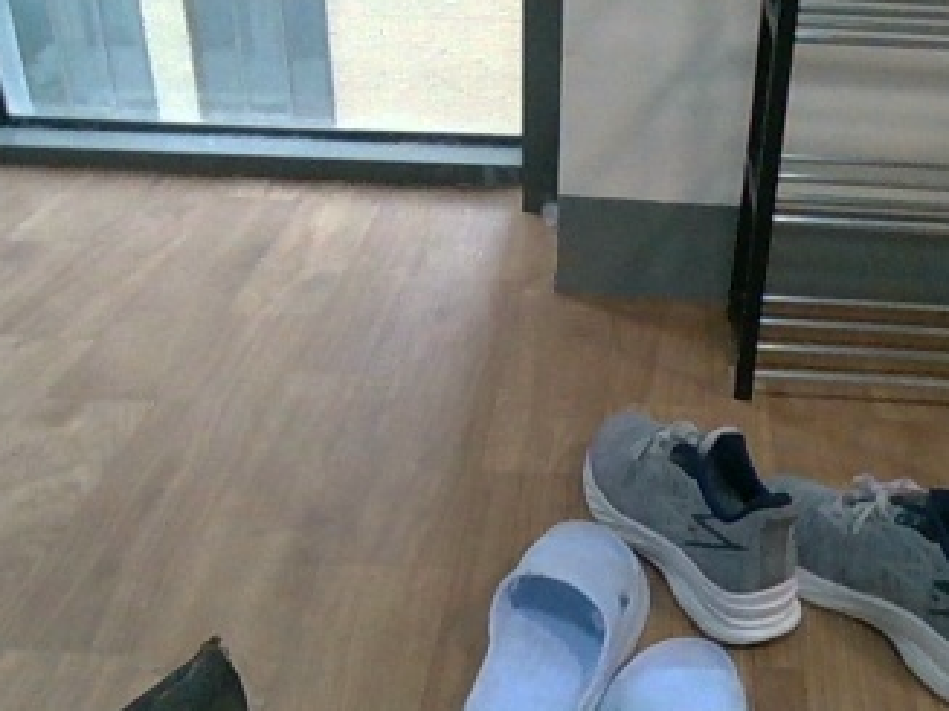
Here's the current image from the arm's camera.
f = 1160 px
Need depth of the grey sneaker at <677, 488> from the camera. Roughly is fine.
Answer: About 89cm.
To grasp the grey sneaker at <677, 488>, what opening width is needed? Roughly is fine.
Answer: I'd estimate 11cm.
